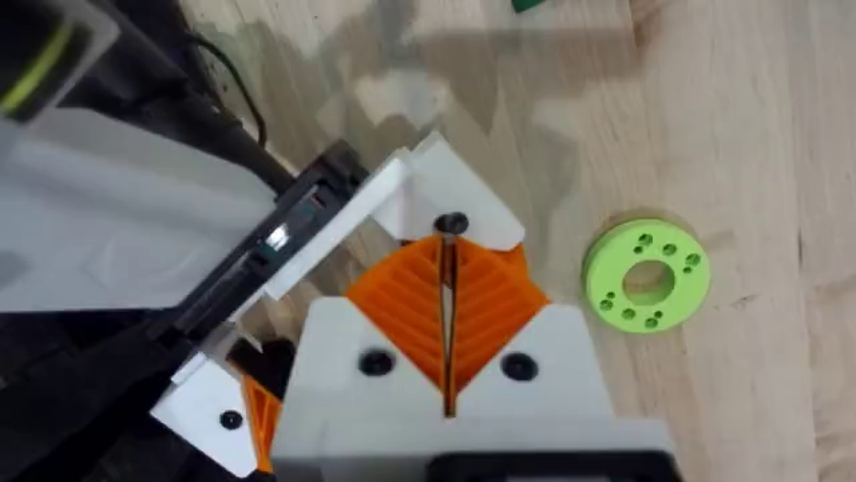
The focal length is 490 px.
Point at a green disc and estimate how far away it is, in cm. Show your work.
Pixel: (646, 269)
Edges: (583, 276), (709, 276)
Size in pixels = 709 - 583 = 126 px
Actual size ≈ 8.6 cm
Distance = focal length × actual size / size in pixels = 490 × 8.6 / 126 = 33.4 cm
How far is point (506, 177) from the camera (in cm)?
34.9
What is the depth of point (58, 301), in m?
0.126
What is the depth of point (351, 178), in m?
0.175
